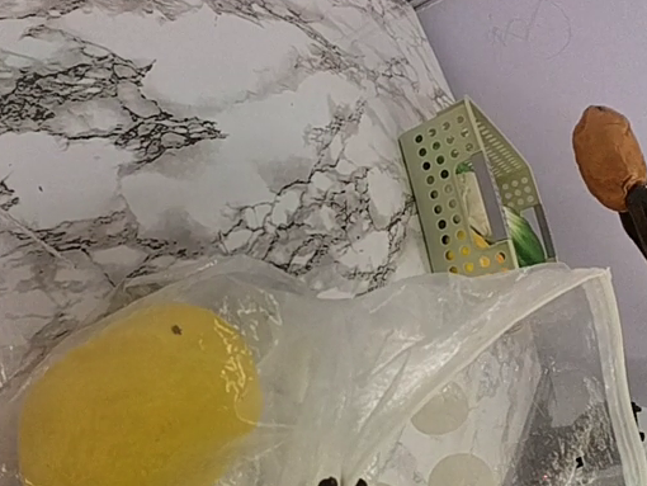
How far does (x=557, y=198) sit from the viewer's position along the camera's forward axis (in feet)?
2.120

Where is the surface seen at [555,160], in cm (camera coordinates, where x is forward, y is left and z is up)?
(64.0, -38.7, 14.4)

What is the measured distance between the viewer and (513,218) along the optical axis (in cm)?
45.8

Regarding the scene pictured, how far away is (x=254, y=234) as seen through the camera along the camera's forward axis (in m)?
0.225

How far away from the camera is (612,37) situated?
54.7cm

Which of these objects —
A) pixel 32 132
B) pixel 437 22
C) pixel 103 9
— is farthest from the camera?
pixel 437 22

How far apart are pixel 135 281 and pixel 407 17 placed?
25.78 inches

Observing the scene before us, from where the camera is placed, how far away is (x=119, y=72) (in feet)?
0.601

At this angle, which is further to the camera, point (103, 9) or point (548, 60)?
point (548, 60)

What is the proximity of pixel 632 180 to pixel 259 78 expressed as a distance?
0.279 meters

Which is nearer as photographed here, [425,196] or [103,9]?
[103,9]

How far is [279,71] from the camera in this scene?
0.956 ft

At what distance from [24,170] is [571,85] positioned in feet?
2.440

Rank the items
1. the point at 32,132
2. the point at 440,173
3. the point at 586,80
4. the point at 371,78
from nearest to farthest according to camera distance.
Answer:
the point at 32,132
the point at 440,173
the point at 371,78
the point at 586,80

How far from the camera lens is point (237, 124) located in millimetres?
240

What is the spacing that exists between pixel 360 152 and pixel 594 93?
509 millimetres

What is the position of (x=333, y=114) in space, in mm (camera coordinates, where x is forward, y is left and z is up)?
(331, -7, 102)

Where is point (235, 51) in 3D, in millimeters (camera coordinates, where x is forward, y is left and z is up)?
(258, 58, 126)

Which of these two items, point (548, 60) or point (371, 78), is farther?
point (548, 60)

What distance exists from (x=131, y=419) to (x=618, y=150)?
0.329 m

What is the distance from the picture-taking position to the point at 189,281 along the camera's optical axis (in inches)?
7.21

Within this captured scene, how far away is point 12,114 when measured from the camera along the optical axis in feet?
0.445

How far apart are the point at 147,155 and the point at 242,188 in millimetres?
59
